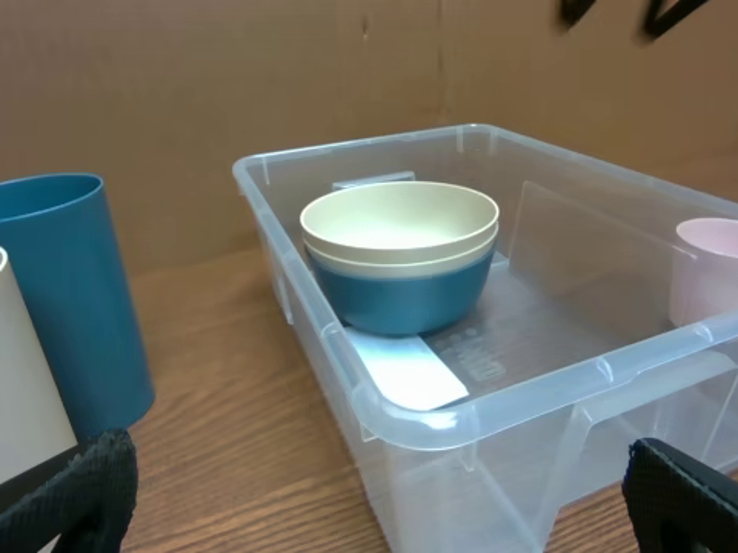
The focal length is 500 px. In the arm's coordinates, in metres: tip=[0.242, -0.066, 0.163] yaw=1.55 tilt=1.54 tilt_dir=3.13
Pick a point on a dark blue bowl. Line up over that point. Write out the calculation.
Dark blue bowl: pixel (388, 306)
Where the gripper would land: below the image
Offset right in the image ≈ -0.004 m
Offset up in the image ≈ 0.261 m
Image right, in the arm's axes = (cos(yaw), sin(yaw)) = (cos(1.55), sin(1.55)) = (0.021, 1.000)
Image up, in the arm's axes = (-sin(yaw), cos(yaw)) = (-1.000, 0.021)
Move = offset right * image right + offset up * image up = -0.004 * (0.021, 1.000) + 0.261 * (-1.000, 0.021) = (-0.261, 0.001) m
New position = tip + move = (0.242, -0.066) + (-0.261, 0.001) = (-0.019, -0.065) m
Distance to move = sqrt((-0.261)^2 + 0.001^2) = 0.261 m
Already lined up (within 0.02 m)? 0.261 >= 0.02, so no
